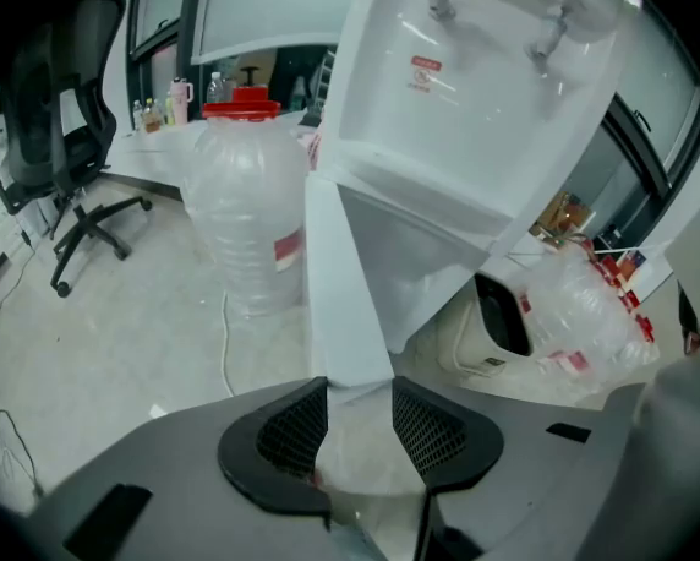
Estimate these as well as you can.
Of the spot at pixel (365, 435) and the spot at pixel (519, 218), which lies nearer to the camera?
Going with the spot at pixel (519, 218).
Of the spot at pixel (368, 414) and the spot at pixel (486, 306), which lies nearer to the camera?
Going with the spot at pixel (368, 414).
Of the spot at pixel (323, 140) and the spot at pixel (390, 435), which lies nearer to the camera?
Going with the spot at pixel (323, 140).
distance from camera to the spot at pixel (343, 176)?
Around 235 millimeters.
